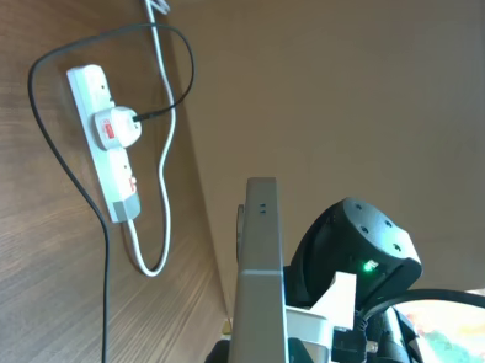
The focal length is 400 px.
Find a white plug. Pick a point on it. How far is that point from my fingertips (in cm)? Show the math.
Where the fingertips would meet: pixel (254, 360), depth: about 9.5 cm
White plug: pixel (118, 129), depth: about 48.2 cm
Forward = object depth - fingertip depth = 48.2 - 9.5 = 38.7 cm
Right of the fingertips: about -16.8 cm
Down from the fingertips: about -14.2 cm
Distance = sqrt(forward^2 + right^2 + down^2) = sqrt(38.7^2 + (-16.8)^2 + (-14.2)^2) = 44.5 cm
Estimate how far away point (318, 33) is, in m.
0.813
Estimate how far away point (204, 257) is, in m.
0.914
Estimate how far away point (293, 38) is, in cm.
82.1
